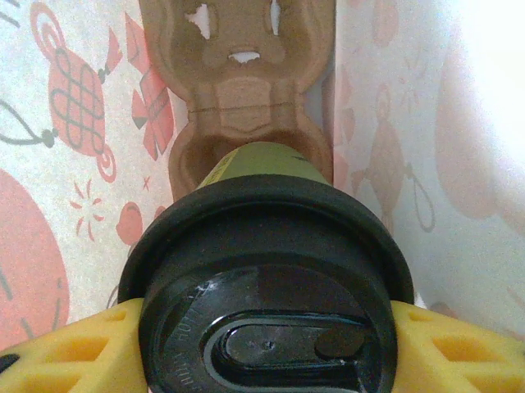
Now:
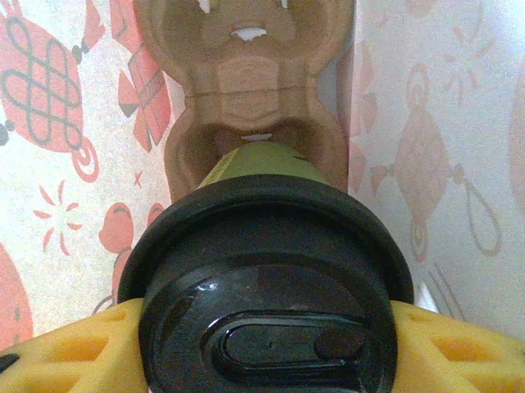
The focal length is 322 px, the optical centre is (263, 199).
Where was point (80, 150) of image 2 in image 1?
[103, 155]
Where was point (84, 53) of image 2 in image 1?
[106, 75]
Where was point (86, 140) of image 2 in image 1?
[107, 147]
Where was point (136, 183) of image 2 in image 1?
[145, 187]
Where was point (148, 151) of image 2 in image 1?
[155, 160]
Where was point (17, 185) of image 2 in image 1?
[59, 179]
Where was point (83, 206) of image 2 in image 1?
[104, 202]
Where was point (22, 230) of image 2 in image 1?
[62, 216]
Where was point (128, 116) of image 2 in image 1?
[139, 128]
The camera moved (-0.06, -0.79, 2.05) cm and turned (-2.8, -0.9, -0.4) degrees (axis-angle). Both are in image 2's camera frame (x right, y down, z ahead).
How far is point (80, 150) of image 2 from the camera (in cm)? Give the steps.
Same point in image 1: (103, 155)
Lens distortion: small
Without the rotation = (103, 155) rotated by (2.8, 0.9, 0.4) degrees = (108, 138)
Disparity in x = 108 − 80 = 28 px
Pixels from centre = 108 − 263 = -155 px
Depth = (focal length × move right − pixels from centre × move ahead) / disparity = (322 × (-0.06) − (-155) × 2.05) / 28 = (-19.32 − (-317.75)) / 28 = 298.43 / 28 = 10.7 cm
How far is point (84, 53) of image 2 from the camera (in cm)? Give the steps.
Same point in image 1: (106, 75)
Lens distortion: small
Without the rotation = (106, 75) rotated by (2.8, 0.9, 0.4) degrees = (110, 56)
Disparity in x = 110 − 84 = 26 px
Pixels from centre = 110 − 263 = -153 px
Depth = (focal length × move right − pixels from centre × move ahead) / disparity = (322 × (-0.06) − (-153) × 2.05) / 26 = (-19.32 − (-313.65)) / 26 = 294.33 / 26 = 11.3 cm
